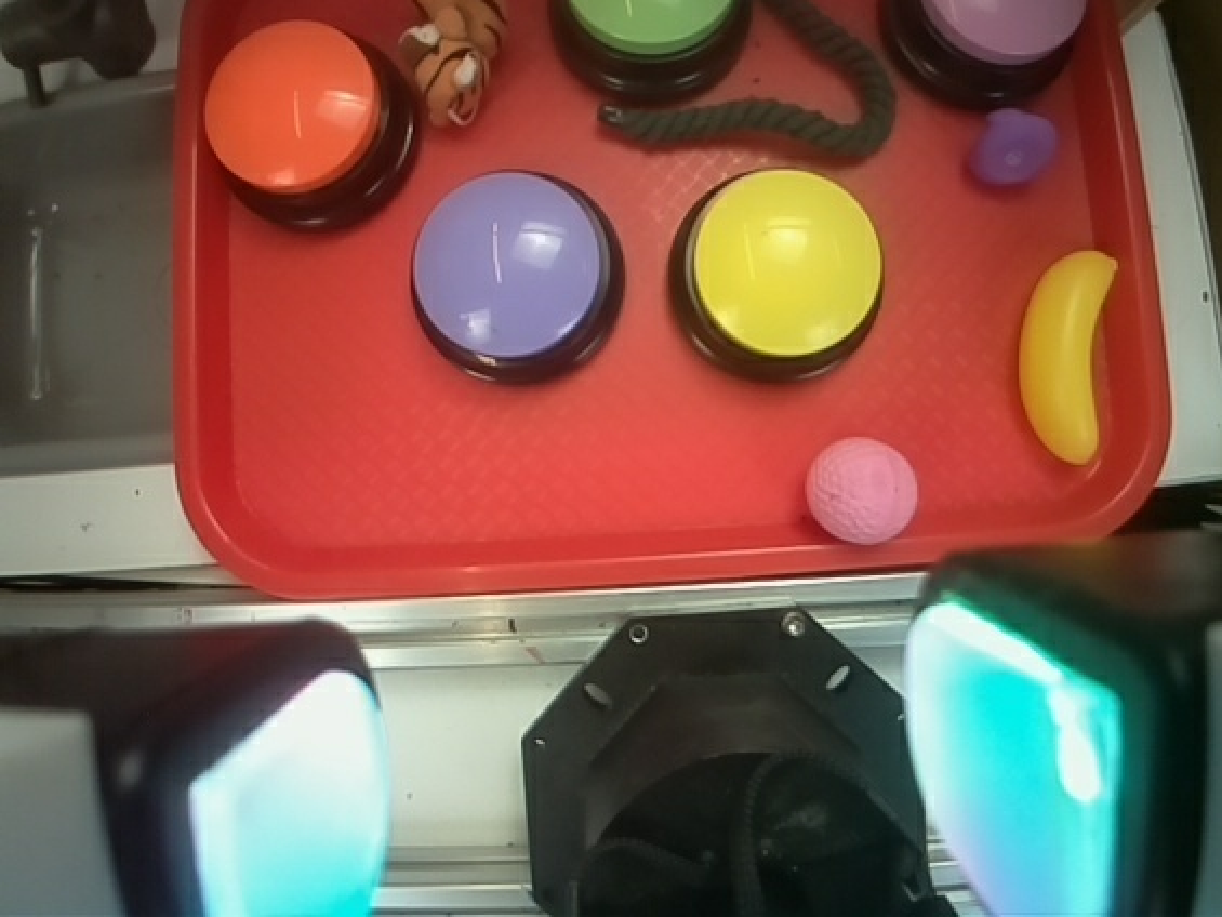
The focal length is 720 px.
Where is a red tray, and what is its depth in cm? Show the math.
Position in the image: (349, 468)
Opposite edges: (176, 253), (1146, 206)
Span in pixels = √((1146 - 176)² + (253 - 206)²) = 971 px
True span ≈ 41.0 cm
Distance = focal length · true span / span in pixels = 720 · 41.0 / 971 = 30.4 cm
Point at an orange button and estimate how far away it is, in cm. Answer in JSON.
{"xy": [295, 89], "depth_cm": 28.0}
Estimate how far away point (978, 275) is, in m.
0.306
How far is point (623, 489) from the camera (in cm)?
29.5
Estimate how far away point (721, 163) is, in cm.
30.4
